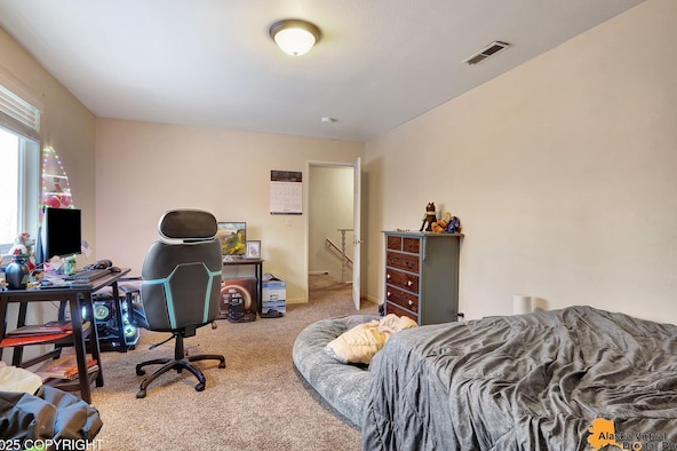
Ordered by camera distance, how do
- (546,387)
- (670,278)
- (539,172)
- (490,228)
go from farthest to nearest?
(490,228)
(539,172)
(670,278)
(546,387)

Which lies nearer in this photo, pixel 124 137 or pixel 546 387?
pixel 546 387

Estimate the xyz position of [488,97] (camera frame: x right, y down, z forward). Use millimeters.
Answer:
(1351, -1143, 2844)

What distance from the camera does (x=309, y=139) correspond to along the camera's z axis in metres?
4.85

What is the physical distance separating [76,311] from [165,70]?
6.46ft

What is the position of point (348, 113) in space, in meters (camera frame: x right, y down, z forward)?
(0.12, -1.32, 3.78)

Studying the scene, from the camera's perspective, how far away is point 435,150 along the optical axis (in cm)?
358

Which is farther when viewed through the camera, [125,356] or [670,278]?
[125,356]

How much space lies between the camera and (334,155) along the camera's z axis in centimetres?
501

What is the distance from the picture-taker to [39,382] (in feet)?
5.34

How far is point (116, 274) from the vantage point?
259 centimetres

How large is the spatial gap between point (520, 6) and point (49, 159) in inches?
148

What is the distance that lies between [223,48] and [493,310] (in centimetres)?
302

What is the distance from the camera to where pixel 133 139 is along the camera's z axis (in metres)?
4.15

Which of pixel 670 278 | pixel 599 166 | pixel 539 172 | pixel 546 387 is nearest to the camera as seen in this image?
pixel 546 387

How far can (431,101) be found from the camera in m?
3.36

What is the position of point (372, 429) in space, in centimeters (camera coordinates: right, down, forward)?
(16, 93, 147)

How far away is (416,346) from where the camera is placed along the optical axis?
1435mm

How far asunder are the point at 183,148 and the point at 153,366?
2.78 metres

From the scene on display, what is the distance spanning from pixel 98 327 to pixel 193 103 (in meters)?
2.39

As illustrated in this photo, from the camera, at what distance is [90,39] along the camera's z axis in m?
2.25

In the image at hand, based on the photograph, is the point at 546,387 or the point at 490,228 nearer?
the point at 546,387

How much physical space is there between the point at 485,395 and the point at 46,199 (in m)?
3.57
